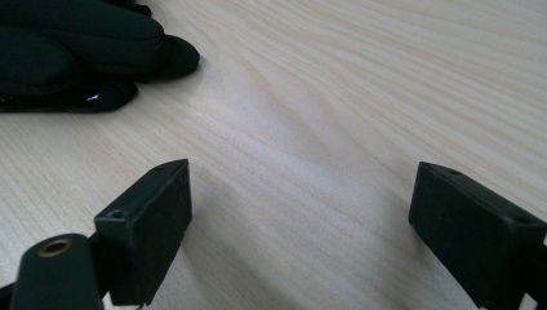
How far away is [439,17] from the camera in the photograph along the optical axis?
0.514ft

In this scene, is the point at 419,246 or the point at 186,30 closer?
the point at 419,246

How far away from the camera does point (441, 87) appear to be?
0.438 feet

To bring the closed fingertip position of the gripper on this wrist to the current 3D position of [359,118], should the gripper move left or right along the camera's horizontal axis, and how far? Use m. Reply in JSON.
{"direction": "right", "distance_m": 0.030}

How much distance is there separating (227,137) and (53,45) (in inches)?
2.97

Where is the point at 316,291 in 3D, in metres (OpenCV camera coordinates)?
(0.014, 0.045, 0.092)

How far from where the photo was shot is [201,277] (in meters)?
0.094

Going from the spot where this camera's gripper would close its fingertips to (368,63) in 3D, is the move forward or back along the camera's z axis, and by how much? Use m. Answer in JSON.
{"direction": "forward", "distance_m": 0.028}

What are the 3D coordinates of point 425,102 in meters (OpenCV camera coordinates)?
(0.070, -0.024, 0.129)

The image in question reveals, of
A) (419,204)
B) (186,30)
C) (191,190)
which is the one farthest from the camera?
(186,30)

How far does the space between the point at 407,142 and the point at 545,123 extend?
0.209 feet

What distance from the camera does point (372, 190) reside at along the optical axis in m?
0.109

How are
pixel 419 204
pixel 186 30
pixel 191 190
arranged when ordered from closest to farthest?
pixel 419 204
pixel 191 190
pixel 186 30

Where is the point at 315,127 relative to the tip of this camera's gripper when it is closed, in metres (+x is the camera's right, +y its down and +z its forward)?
(0.010, -0.019, 0.010)

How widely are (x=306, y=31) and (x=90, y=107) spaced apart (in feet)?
0.368

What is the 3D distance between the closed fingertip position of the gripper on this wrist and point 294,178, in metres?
0.003

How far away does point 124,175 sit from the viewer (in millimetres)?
112

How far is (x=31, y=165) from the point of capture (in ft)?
0.374

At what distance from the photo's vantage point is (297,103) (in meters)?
0.129

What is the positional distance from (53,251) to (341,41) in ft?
0.476

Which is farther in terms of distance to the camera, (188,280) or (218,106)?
(218,106)

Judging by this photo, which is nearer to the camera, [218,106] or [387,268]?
[387,268]

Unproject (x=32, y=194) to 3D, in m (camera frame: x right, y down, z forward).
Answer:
(-0.093, 0.015, 0.108)

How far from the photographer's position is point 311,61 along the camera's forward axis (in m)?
0.141

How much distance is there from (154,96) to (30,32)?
48mm

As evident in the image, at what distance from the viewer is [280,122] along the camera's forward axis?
0.124 metres

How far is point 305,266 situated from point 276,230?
1.6cm
